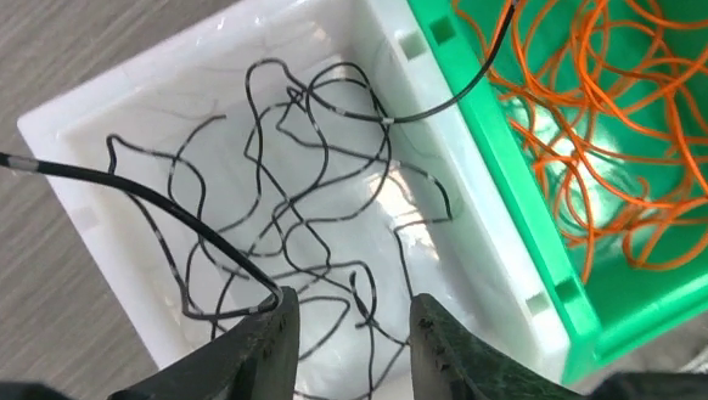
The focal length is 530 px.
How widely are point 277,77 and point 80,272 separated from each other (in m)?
0.13

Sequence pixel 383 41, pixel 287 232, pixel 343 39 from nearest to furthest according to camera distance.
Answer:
pixel 383 41 < pixel 343 39 < pixel 287 232

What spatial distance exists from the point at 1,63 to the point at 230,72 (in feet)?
0.40

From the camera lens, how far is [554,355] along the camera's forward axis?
0.17 meters

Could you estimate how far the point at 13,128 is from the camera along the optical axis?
23.3 centimetres

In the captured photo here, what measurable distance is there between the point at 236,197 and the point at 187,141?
32 mm

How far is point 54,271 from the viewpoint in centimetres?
23.6

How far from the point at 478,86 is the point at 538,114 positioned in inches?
3.39

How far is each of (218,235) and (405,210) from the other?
0.273 feet

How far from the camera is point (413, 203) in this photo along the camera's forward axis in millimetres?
237

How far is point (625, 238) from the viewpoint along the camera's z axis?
234 mm

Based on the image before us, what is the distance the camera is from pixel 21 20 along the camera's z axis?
23.2 cm

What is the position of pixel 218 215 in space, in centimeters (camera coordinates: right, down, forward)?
(-6.0, 0.7, 23.2)

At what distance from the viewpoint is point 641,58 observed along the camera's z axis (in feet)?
0.76

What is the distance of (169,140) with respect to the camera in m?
0.23

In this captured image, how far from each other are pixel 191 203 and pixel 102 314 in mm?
67

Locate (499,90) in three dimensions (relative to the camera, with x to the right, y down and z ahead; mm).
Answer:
(63, -47, 232)

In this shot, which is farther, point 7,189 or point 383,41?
point 7,189

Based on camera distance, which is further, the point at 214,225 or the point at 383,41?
the point at 214,225

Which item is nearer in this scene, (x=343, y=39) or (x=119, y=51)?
(x=343, y=39)

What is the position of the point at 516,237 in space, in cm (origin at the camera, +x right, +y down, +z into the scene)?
(5.1, 1.2, 16.4)

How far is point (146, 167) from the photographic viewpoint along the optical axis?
0.763ft

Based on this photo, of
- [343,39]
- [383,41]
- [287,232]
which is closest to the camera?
[383,41]
